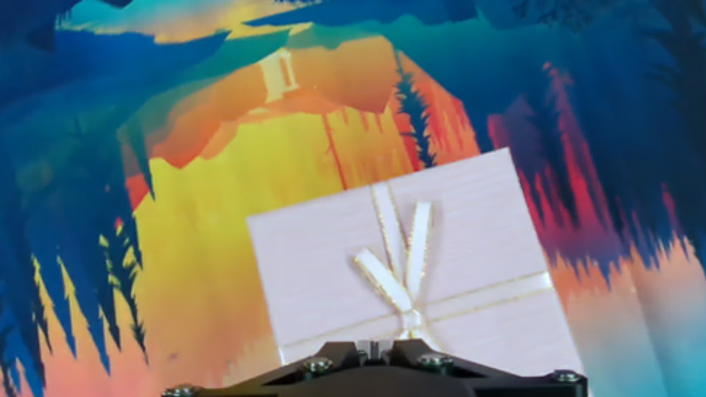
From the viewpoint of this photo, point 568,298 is 43.9 cm away.
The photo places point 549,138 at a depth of 44.2 cm.
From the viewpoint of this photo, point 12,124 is 43.1 cm away.
